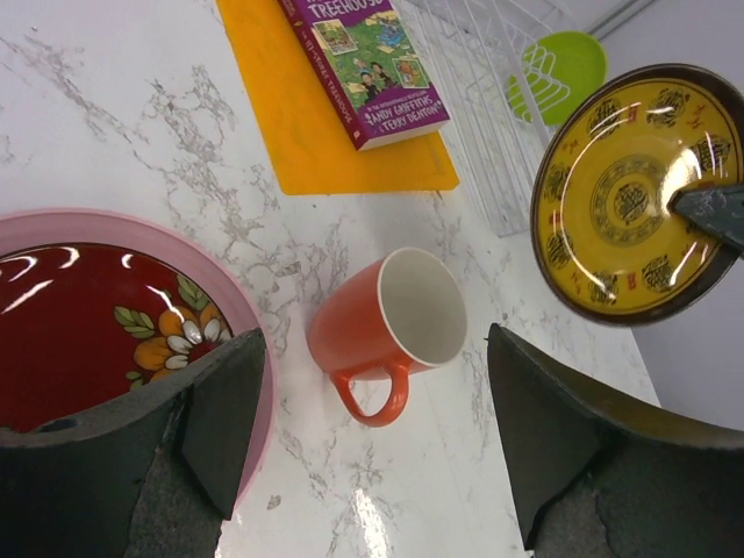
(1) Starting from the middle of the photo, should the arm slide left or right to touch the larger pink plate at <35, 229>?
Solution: left
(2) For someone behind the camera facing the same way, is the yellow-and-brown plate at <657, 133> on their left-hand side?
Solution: no
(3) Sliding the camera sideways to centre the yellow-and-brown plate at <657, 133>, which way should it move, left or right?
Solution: right
